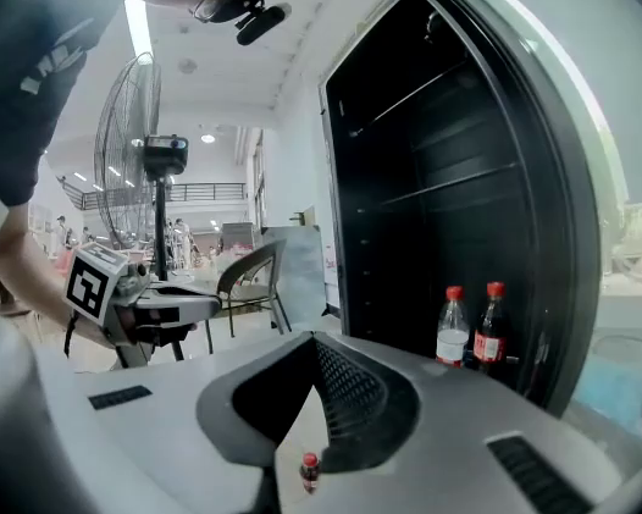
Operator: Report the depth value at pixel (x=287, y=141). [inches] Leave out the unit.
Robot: 92.5
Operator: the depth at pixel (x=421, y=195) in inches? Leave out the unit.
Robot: 20.4
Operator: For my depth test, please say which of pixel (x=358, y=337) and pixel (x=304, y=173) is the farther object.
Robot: pixel (x=304, y=173)
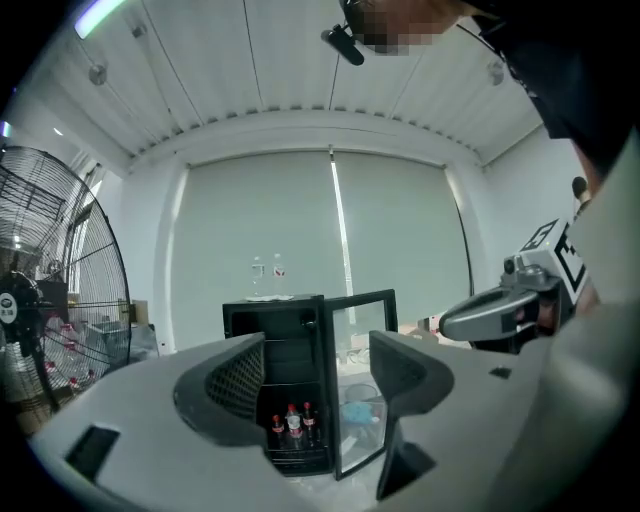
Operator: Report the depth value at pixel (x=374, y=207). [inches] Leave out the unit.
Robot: 59.0
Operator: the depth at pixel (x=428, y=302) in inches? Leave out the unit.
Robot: 54.2
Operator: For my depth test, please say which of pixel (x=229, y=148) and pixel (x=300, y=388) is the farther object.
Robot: pixel (x=229, y=148)
